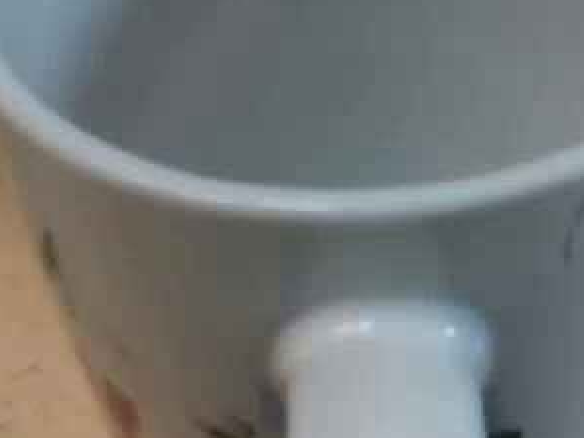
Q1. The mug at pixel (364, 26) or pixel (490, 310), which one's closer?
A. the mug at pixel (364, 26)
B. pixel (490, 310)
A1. B

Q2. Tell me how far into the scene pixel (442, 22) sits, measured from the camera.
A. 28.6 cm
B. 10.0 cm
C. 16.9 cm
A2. C

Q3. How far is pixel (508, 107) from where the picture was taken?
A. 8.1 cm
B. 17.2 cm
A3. B

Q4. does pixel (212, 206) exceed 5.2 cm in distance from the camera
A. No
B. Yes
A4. B

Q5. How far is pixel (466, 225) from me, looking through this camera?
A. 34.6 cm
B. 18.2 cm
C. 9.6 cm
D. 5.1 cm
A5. C

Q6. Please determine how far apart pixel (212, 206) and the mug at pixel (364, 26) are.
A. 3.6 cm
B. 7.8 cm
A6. B

